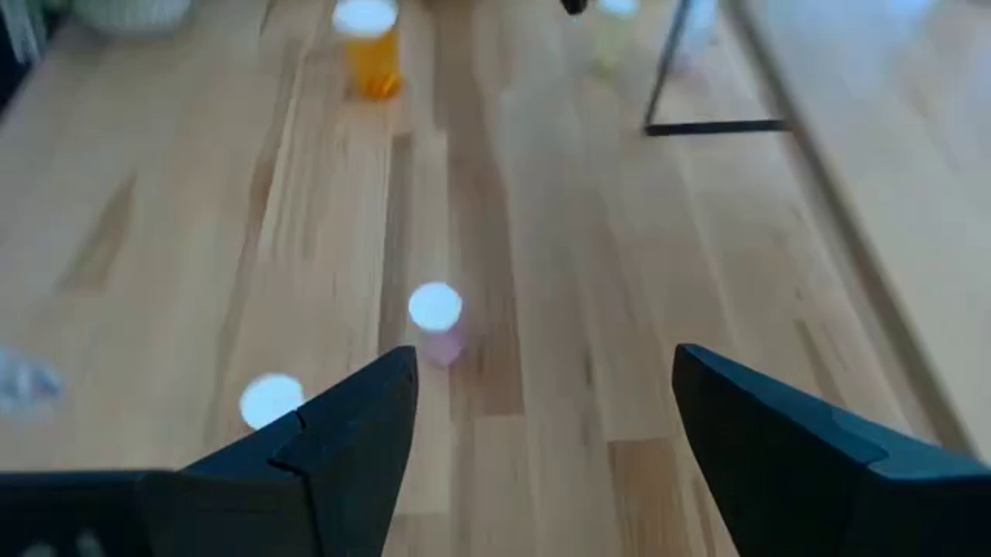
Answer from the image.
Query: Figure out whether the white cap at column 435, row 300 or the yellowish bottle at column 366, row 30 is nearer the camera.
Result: The white cap
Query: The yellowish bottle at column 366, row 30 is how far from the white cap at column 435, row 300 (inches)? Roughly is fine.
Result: 9 inches
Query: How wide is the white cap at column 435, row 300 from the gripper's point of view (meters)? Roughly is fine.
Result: 0.03 meters
